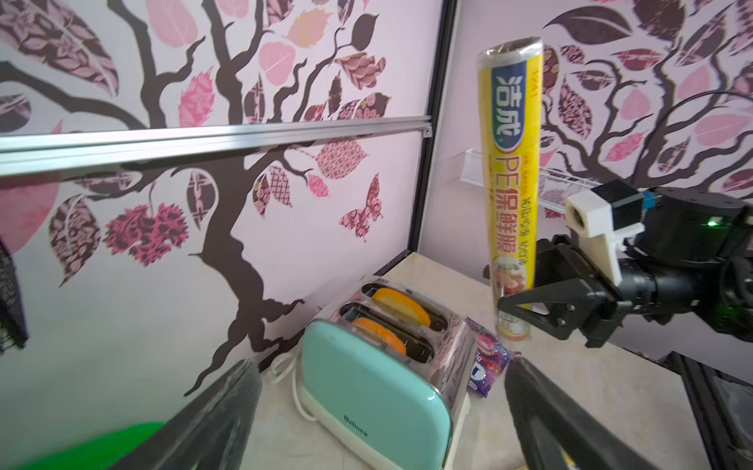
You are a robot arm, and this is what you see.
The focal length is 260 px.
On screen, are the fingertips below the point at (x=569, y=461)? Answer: no
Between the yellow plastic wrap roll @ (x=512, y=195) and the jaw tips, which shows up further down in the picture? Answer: the jaw tips
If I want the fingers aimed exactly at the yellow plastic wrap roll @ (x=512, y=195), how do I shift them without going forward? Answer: 0.107 meters right, 0.012 meters up
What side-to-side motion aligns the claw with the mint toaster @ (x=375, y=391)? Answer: 0.006 meters left
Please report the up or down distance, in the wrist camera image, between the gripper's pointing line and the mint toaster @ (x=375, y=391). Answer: 0.251 meters down
